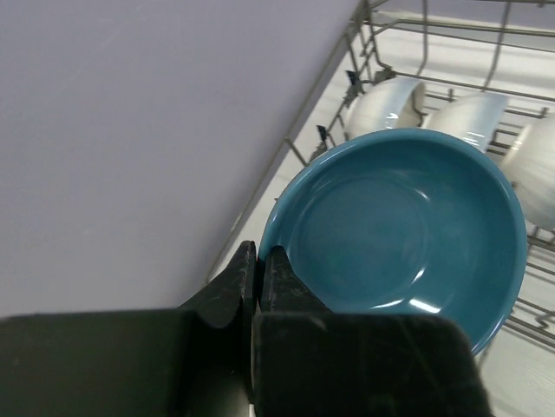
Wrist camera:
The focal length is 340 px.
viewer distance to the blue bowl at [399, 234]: 175 millimeters.
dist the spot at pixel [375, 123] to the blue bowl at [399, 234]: 211 millimeters.
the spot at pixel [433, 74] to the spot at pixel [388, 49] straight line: 87 millimeters.
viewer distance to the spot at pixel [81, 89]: 302 millimeters.
